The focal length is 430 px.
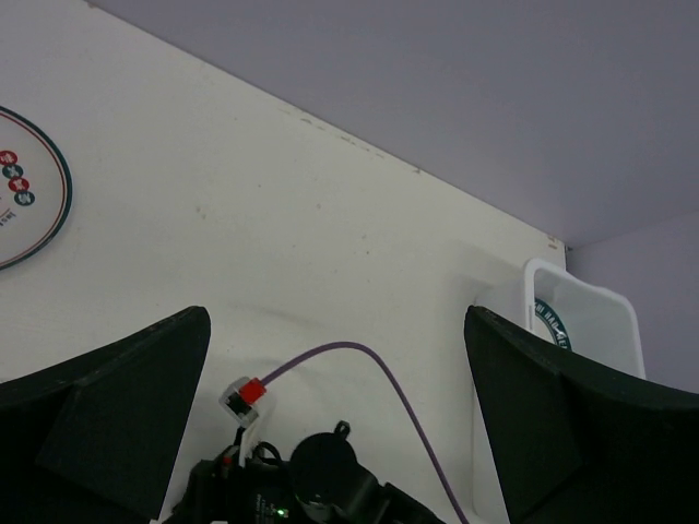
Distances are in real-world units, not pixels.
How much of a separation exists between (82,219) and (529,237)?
830 mm

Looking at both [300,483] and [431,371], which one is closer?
[300,483]

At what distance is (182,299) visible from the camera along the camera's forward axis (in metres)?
0.522

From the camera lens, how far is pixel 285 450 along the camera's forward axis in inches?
21.11

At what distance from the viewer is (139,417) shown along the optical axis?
0.331 feet

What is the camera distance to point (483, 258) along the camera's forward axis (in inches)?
32.80

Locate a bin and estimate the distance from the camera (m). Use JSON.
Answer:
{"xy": [584, 317], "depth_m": 0.838}

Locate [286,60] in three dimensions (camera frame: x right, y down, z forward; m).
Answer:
(-0.097, -0.304, 0.623)

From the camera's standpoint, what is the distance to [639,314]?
2.843 ft

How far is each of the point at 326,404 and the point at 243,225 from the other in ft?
0.889

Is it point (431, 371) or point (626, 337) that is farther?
point (626, 337)

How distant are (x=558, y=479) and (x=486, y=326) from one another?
0.050 m

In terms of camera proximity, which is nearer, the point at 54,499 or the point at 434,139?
the point at 54,499

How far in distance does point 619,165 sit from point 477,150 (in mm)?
253

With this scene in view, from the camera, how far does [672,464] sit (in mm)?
57

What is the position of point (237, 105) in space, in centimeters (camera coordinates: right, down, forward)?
(-17.3, -24.5, 64.0)

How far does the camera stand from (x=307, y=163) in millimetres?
677

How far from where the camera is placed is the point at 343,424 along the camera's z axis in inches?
22.79

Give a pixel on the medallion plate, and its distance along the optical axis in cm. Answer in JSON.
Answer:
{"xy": [22, 186], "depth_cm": 46.2}
